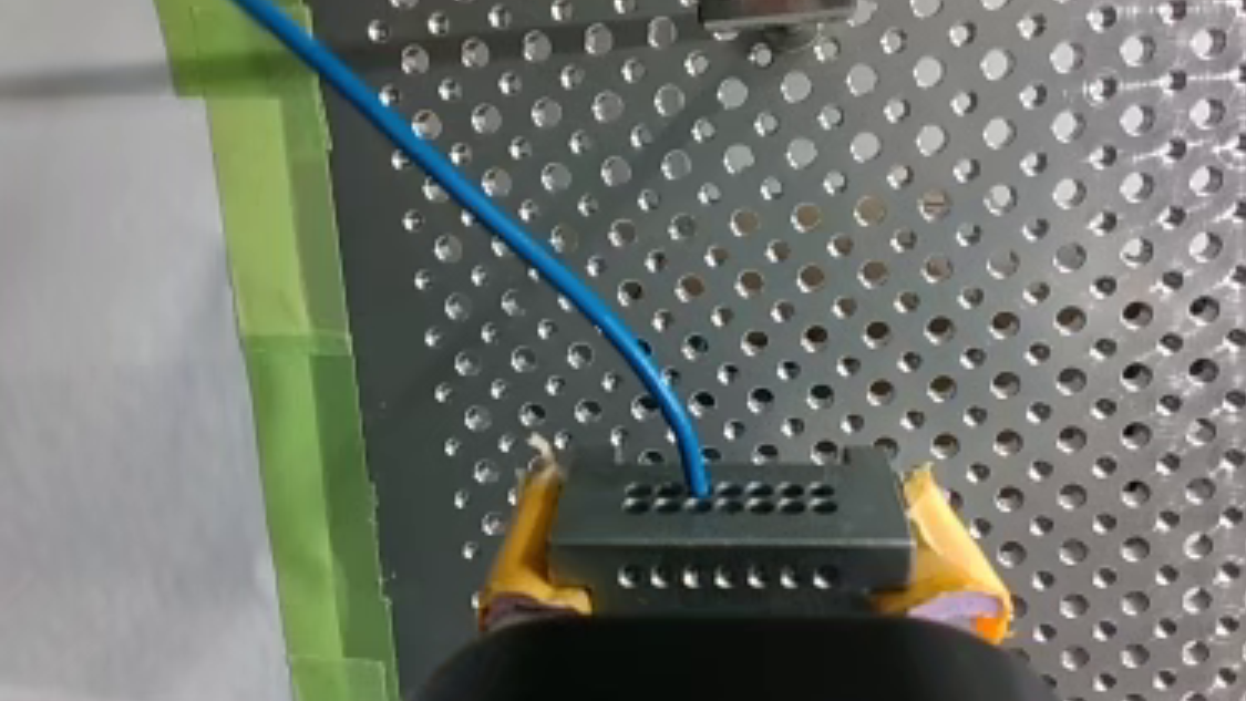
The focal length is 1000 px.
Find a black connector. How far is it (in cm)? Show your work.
Position in the image: (732, 516)
Opposite edges: (553, 529), (908, 529)
Apparent size = 908 − 553 = 355 px
Physical size ≈ 4.0 cm
Depth = focal length × physical size ÷ apparent size = 1000 × 4.0 ÷ 355 = 11.3 cm
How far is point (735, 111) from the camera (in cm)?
31.3
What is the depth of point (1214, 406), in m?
0.322
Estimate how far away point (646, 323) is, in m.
0.335
